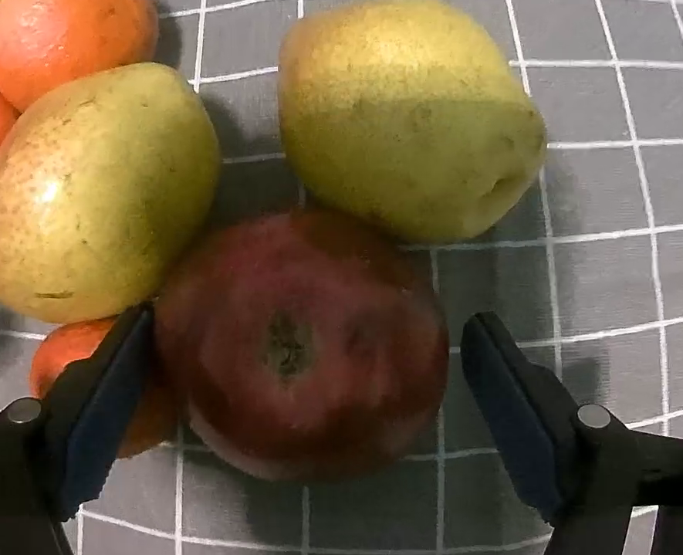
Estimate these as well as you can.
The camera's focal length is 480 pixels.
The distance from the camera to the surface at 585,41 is 5.8 inches.
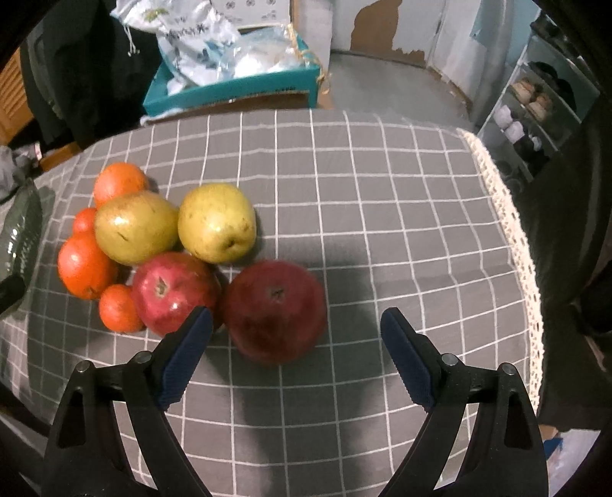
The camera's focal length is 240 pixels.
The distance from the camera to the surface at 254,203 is 8.8 inches.
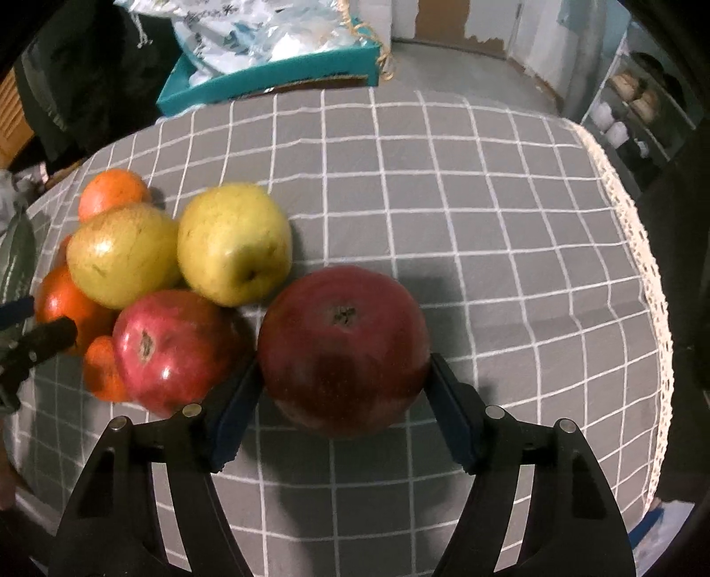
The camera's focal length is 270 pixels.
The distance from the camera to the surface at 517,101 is 31.4 inches.
